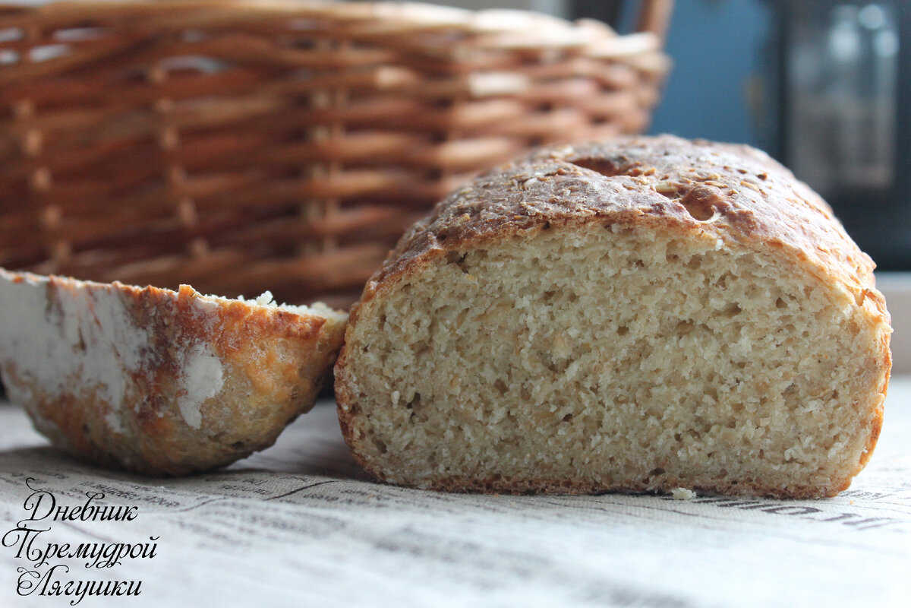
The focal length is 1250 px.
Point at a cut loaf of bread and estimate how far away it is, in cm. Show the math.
Position in the image: (622, 332)
Endpoints: (345, 346), (887, 318)
Size in the image = √((887 - 345)² + (346 - 318)²) = 543 px
Physical size ≈ 10.8 cm
Distance = focal length · physical size / size in the image = 1250 · 10.8 / 543 = 24.9 cm
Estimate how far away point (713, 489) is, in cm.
25.1
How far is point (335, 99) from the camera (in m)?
0.33
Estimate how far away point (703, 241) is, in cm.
23.7
